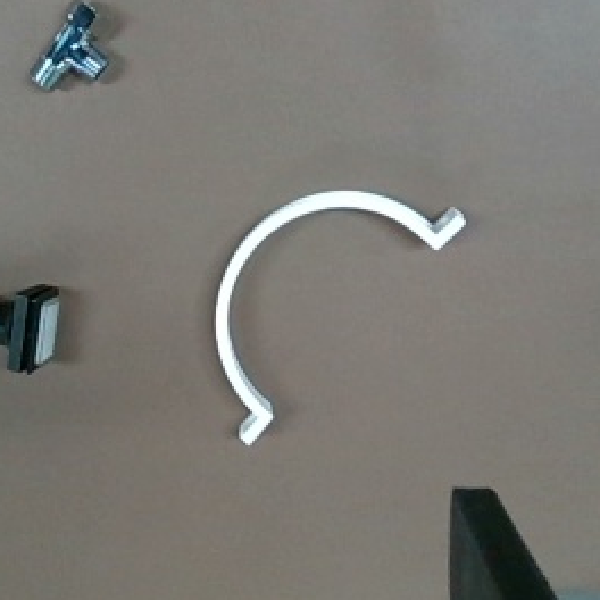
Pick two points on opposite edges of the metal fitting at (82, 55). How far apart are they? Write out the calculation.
Real size ≈ 3.6 cm
Endpoints: (55, 39), (106, 70)
Size in pixels = √((106 − 55)² + (70 − 39)²) = 60 px
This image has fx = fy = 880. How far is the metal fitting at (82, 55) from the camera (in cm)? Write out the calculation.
Depth = focal length × real size / size in pixels = 880 × 3.6 / 60 = 52.8 cm
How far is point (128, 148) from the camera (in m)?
0.560
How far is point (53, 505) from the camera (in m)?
0.584
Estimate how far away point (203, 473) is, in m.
0.580
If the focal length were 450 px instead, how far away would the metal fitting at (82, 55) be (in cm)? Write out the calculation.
Depth = focal length × real size / size in pixels = 450 × 3.6 / 60 = 27.0 cm
